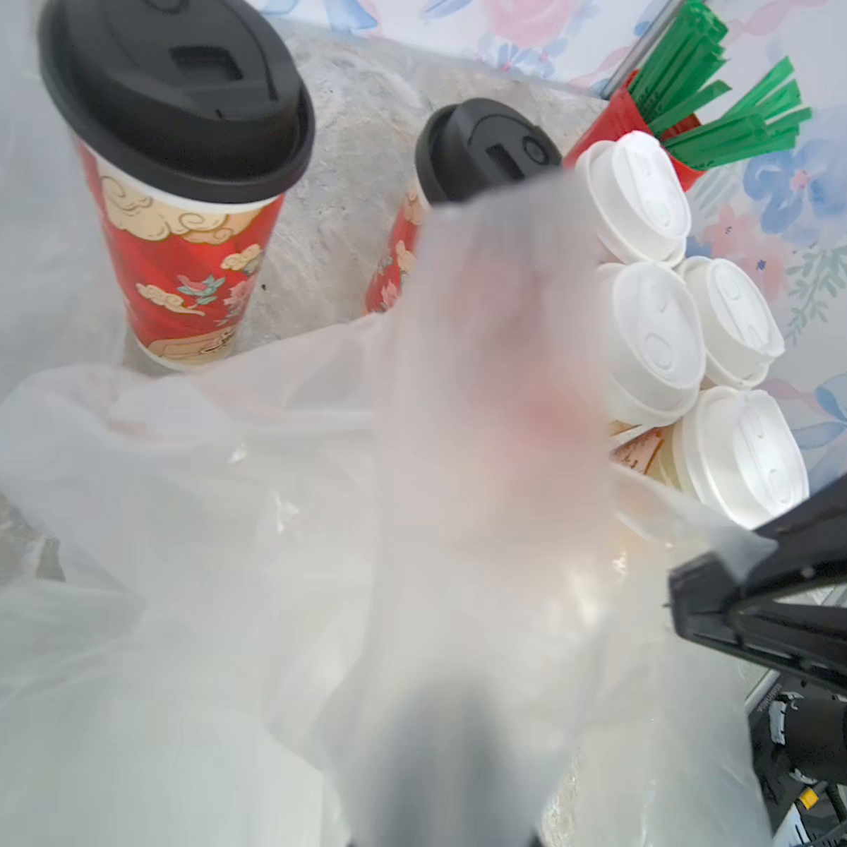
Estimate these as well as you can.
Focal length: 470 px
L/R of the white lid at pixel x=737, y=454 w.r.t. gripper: right
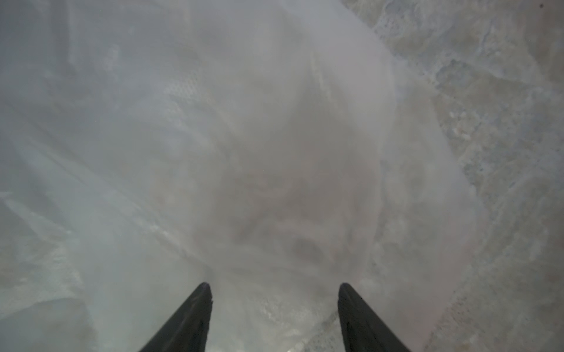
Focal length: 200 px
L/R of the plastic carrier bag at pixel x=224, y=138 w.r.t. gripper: left
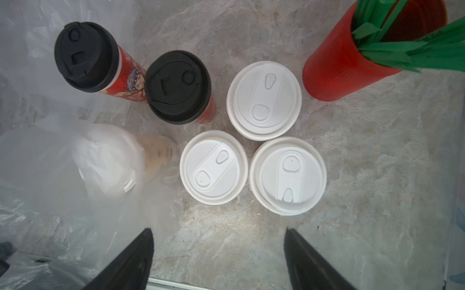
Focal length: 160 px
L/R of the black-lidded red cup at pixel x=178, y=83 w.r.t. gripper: left
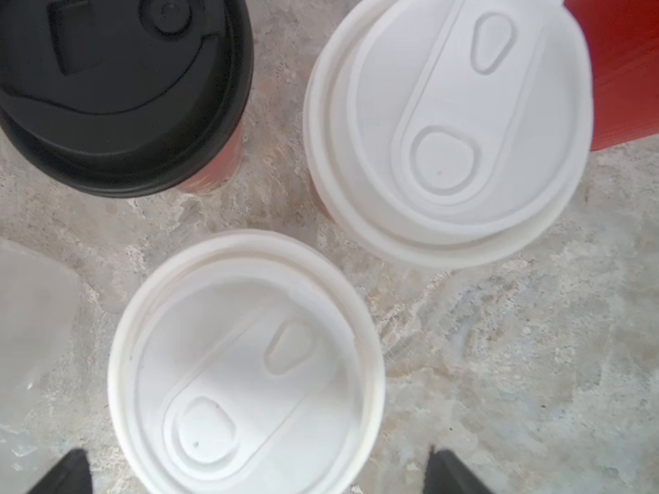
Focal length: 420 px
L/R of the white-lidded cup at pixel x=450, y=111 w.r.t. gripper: right
